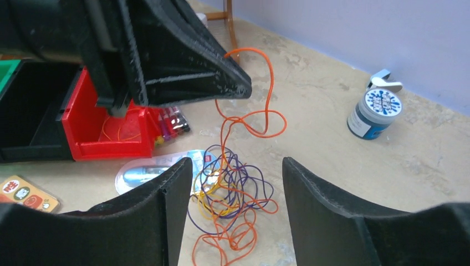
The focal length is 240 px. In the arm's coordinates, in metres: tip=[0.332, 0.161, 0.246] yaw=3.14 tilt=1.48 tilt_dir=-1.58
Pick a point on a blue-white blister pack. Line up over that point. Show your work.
Blue-white blister pack: at (141, 170)
Where the gripper would land: (239, 238)
Error right in the picture ~ -0.158 m
Error up in the picture ~ 0.100 m
Picture right, in the arm's axes = (cos(yaw), sin(yaw)) = (cos(3.14), sin(3.14)) = (-1.000, 0.002)
Picture up, in the arm's axes = (-sin(yaw), cos(yaw)) = (-0.002, -1.000)
Move = error right * picture right + error up * picture up = -0.158 * (-1.000, 0.002) + 0.100 * (-0.002, -1.000) = (0.158, -0.100) m
New position = tip + move = (0.332, 0.161) + (0.158, -0.100) = (0.490, 0.061) m
Length of the move = sqrt(0.158**2 + (-0.100)**2) = 0.187 m
Lined up to begin with (within 0.02 m)? 0.187 >= 0.02, so no
